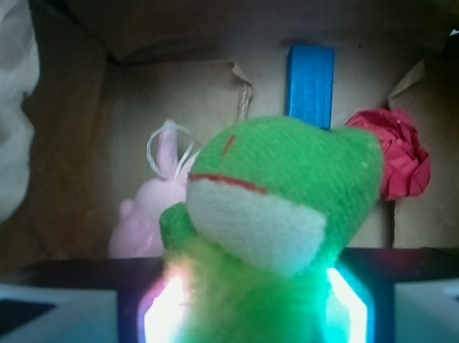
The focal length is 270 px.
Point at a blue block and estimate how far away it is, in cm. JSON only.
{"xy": [310, 83], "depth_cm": 17.8}
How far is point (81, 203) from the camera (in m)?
0.176
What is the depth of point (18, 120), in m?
0.079
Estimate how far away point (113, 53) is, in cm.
18.4
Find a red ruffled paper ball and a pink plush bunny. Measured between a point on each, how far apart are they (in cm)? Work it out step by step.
Red ruffled paper ball: pixel (399, 158), depth ~ 14.5 cm
Pink plush bunny: pixel (148, 209), depth ~ 15.5 cm
Offset across the image ~ 14.7 cm
Depth offset = 15.5 - 14.5 = 1.0 cm
Total distance = sqrt(offset across the image**2 + depth offset**2) = sqrt(14.7**2 + 1.0**2) = 14.7 cm
